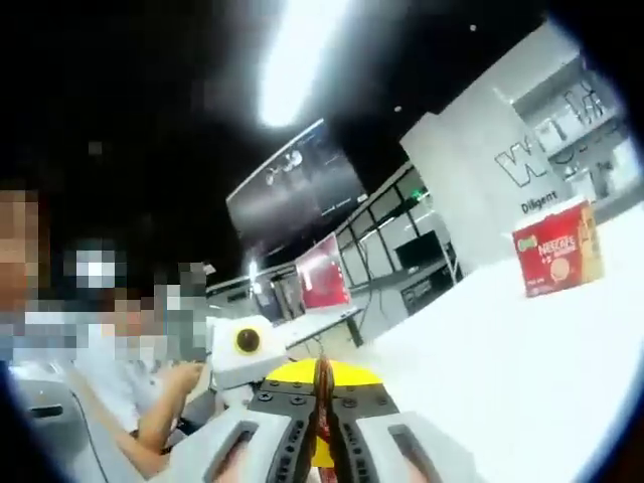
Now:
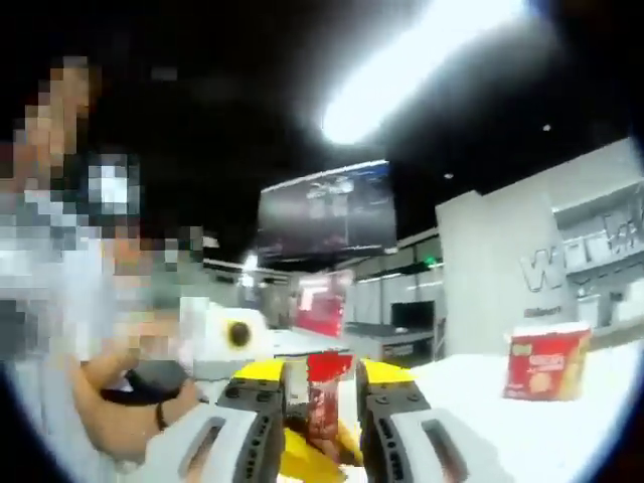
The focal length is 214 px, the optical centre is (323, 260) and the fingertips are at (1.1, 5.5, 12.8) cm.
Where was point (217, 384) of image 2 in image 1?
[239, 390]
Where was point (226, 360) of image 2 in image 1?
[243, 366]
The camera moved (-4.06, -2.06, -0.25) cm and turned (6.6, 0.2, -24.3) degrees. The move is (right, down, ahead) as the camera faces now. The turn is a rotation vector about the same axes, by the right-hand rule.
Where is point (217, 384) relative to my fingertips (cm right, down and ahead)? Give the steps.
Same point in image 1: (239, 390)
Lens distortion: too large to triangulate
Estimated depth ≈ 14.1 cm
Right of the camera ≈ -8.9 cm
Down from the camera ≈ 10.4 cm
Offset = (right, down, depth) - fingertips = (-8.9, 10.4, 14.1) - (1.1, 5.5, 12.8) = (-10.0, 4.9, 1.3) cm
Is that point where the fingertips would close? no
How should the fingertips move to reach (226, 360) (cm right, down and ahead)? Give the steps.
Same point in image 1: (243, 366)
Lens distortion: too large to triangulate
Estimated depth ≈ 15.3 cm
Right of the camera ≈ -8.2 cm
Down from the camera ≈ 8.5 cm
Offset = (right, down, depth) - fingertips = (-8.2, 8.5, 15.3) - (1.1, 5.5, 12.8) = (-9.3, 3.0, 2.5) cm
Is that point where the fingertips would close? no
